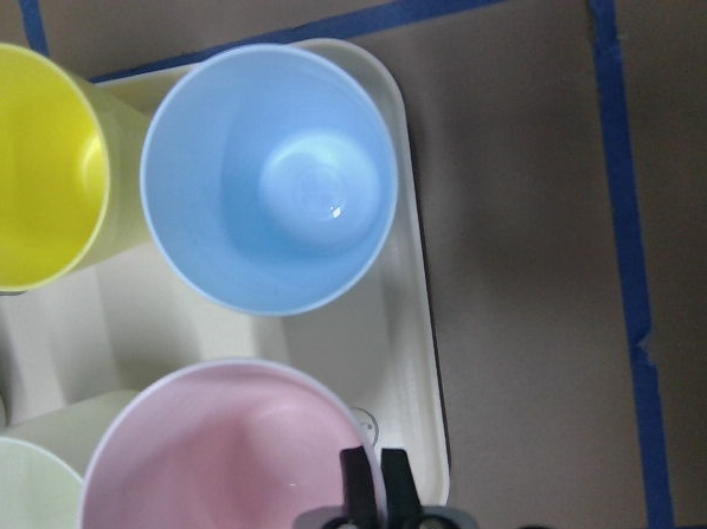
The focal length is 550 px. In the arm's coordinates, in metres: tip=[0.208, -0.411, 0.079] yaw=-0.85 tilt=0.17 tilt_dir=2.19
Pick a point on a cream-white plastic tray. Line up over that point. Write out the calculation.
Cream-white plastic tray: at (422, 354)
Going straight down, the gripper lands at: (393, 395)
Offset right in the picture ≈ 0.013 m
Offset up in the picture ≈ 0.019 m
Picture right, in the arm's axes = (cos(yaw), sin(yaw)) = (cos(-0.85), sin(-0.85)) = (0.660, -0.751)
Picture up, in the arm's axes = (-sin(yaw), cos(yaw)) = (0.751, 0.660)
Move = offset right · picture right + offset up · picture up = 0.013 · (0.660, -0.751) + 0.019 · (0.751, 0.660) = (0.023, 0.003) m
New position = tip + move = (0.208, -0.411) + (0.023, 0.003) = (0.231, -0.408) m
Distance to move = √(0.023² + 0.003²) = 0.023 m
Already lined up (within 0.02 m)? 0.023 ≥ 0.02, so no
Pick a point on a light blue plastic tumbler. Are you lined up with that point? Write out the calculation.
Light blue plastic tumbler: at (270, 179)
Going straight down, the gripper lands at: (393, 395)
Offset right in the picture ≈ -0.050 m
Offset up in the picture ≈ 0.097 m
Picture right, in the arm's axes = (cos(yaw), sin(yaw)) = (cos(-0.85), sin(-0.85)) = (0.660, -0.751)
Picture up, in the arm's axes = (-sin(yaw), cos(yaw)) = (0.751, 0.660)
Move = offset right · picture right + offset up · picture up = -0.050 · (0.660, -0.751) + 0.097 · (0.751, 0.660) = (0.040, 0.102) m
New position = tip + move = (0.208, -0.411) + (0.040, 0.102) = (0.248, -0.309) m
Distance to move = √(0.040² + 0.102²) = 0.110 m
Lined up (within 0.02 m)? 0.110 ≥ 0.02, so no
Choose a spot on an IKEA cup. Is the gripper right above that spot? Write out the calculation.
IKEA cup: at (223, 485)
Going straight down, the gripper lands at: (393, 395)
Offset right in the picture ≈ -0.060 m
Offset up in the picture ≈ -0.020 m
Picture right, in the arm's axes = (cos(yaw), sin(yaw)) = (cos(-0.85), sin(-0.85)) = (0.660, -0.751)
Picture up, in the arm's axes = (-sin(yaw), cos(yaw)) = (0.751, 0.660)
Move = offset right · picture right + offset up · picture up = -0.060 · (0.660, -0.751) + (-0.020) · (0.751, 0.660) = (-0.055, 0.032) m
New position = tip + move = (0.208, -0.411) + (-0.055, 0.032) = (0.153, -0.379) m
Distance to move = √((-0.055)² + 0.032²) = 0.064 m
Lined up (within 0.02 m)? 0.064 ≥ 0.02, so no
